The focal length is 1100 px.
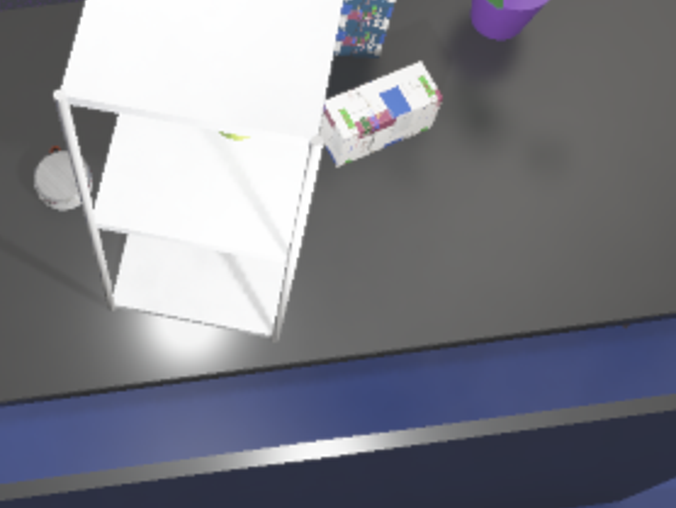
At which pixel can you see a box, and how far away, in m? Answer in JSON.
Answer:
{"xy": [378, 113], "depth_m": 1.604}

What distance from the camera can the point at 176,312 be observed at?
5.070 ft

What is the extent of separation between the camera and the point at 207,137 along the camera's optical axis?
51.71 inches

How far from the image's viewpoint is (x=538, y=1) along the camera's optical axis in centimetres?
168.4

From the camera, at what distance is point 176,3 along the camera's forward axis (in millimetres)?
1024

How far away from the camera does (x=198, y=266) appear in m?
1.574

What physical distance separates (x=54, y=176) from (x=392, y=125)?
19.73 inches

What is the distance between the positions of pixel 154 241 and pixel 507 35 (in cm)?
64.7

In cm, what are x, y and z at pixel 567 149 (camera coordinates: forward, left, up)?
(172.5, -34.4, 15.9)

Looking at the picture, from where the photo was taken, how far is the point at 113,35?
1.005 metres

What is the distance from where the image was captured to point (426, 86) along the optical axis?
1628 mm

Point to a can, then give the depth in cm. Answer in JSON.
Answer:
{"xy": [59, 181], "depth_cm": 157.6}

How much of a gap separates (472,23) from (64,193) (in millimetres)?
705

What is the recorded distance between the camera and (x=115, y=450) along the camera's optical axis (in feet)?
7.790

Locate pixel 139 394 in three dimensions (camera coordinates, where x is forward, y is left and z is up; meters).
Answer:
(2.425, 0.440, -0.316)
